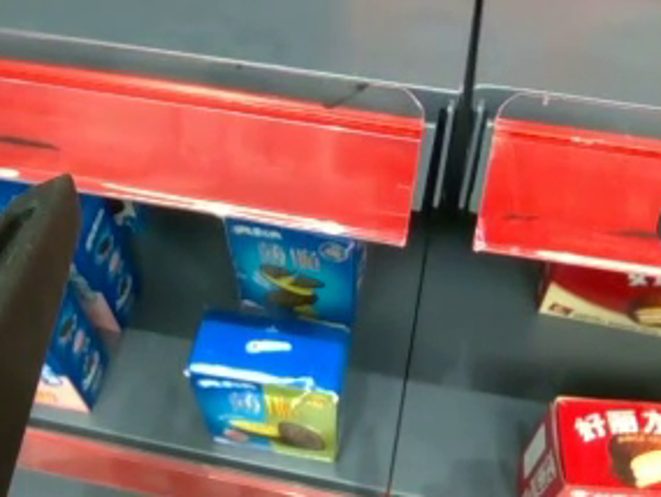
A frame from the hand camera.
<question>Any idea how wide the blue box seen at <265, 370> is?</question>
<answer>Maybe 96 millimeters.</answer>
